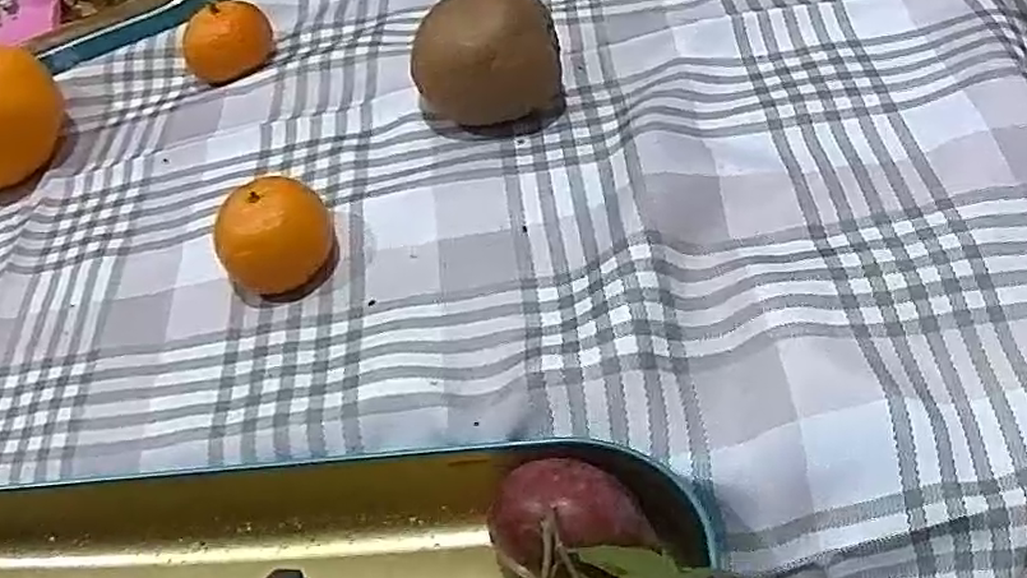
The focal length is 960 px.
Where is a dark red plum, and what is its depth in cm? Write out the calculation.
Location: (567, 518)
Edges: (490, 534), (630, 492)
Size in pixels = sqrt((630 - 490)**2 + (534 - 492)**2) = 146 px
Real size ~ 3.7 cm
Depth = focal length * real size / size in pixels = 960 * 3.7 / 146 = 24.3 cm
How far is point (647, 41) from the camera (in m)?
0.354
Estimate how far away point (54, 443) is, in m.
0.285
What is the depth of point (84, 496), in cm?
26.0
